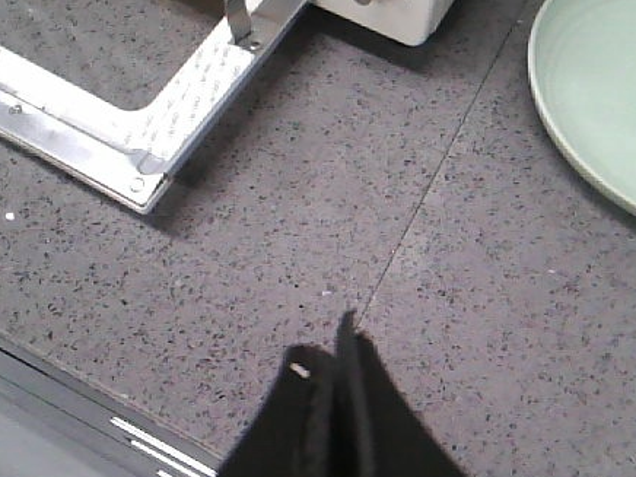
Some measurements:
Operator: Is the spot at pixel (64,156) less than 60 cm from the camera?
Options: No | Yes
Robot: Yes
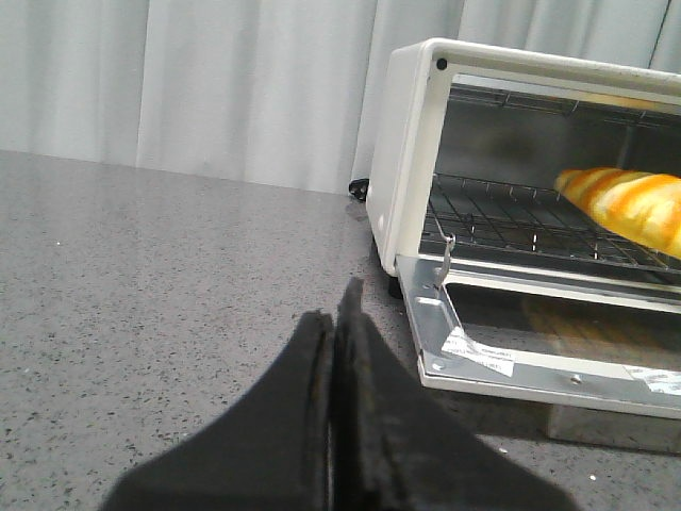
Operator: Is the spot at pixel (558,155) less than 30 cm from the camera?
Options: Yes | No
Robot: No
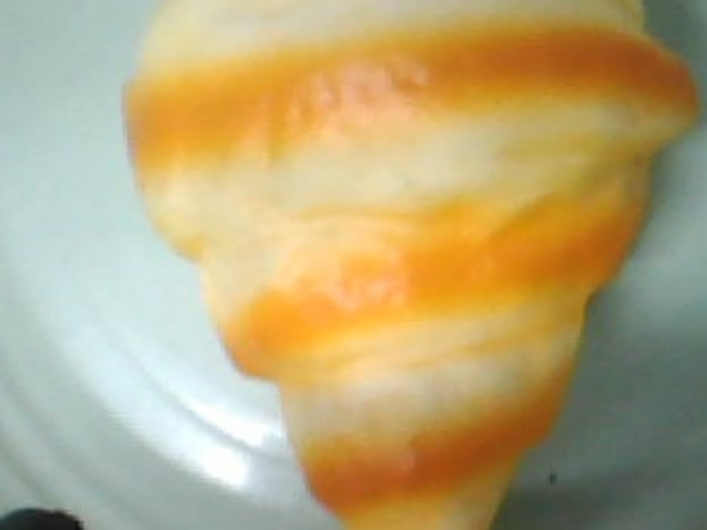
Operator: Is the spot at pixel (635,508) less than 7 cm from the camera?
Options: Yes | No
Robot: No
